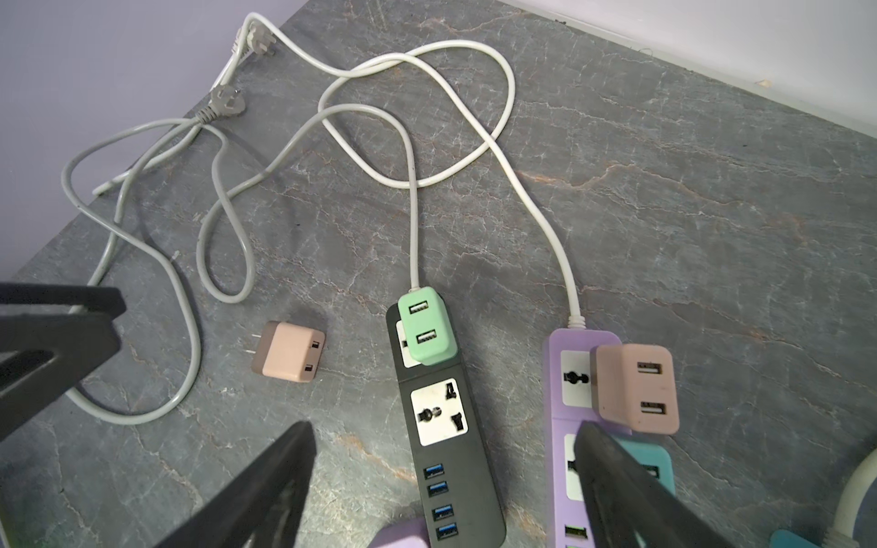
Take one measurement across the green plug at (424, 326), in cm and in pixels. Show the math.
True size ≈ 2.9 cm
Endpoints: (404, 333), (449, 319)
Apparent size = √((449 − 404)² + (333 − 319)²) = 47 px
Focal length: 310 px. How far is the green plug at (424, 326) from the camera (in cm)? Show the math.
Distance = focal length × true size / apparent size = 310 × 2.9 / 47 = 19.1 cm
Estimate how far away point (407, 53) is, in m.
0.382
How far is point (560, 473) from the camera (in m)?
0.193
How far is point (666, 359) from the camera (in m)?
0.161
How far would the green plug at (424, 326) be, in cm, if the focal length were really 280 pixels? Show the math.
Distance = focal length × true size / apparent size = 280 × 2.9 / 47 = 17.3 cm
